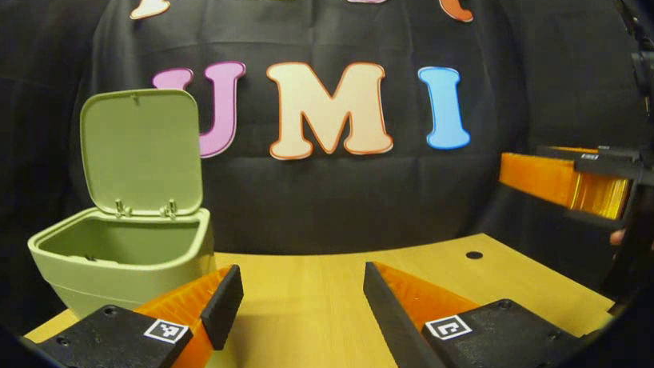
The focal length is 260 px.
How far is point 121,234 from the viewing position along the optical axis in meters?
0.292

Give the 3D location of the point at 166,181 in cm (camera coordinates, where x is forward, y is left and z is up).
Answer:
(30.8, 22.3, -0.2)

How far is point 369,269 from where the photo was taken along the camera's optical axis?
0.480ft

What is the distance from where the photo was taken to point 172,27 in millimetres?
543

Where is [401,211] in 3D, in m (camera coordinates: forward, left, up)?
(0.755, -0.228, -0.099)

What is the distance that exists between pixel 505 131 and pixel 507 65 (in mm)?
276

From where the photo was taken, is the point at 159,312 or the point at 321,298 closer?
the point at 159,312

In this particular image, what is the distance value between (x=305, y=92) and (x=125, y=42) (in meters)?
0.670

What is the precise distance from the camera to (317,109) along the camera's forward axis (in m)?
0.654

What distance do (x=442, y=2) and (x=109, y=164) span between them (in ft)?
3.565

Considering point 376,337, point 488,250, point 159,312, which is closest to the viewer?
point 159,312

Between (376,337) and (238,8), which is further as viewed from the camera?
(238,8)

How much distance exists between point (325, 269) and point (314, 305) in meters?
0.164

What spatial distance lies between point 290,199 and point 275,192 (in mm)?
48

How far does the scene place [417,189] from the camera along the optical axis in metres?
0.740

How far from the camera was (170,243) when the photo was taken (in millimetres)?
325

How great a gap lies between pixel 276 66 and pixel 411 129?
435 millimetres

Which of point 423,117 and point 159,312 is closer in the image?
point 159,312

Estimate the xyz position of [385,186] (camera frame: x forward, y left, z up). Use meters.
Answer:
(0.725, -0.170, -0.009)

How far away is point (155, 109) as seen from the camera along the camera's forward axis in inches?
10.66

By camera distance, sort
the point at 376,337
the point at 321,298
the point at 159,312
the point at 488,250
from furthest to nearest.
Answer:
the point at 488,250
the point at 321,298
the point at 376,337
the point at 159,312

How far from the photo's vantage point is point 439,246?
72.6cm

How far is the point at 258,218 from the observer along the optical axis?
716 millimetres
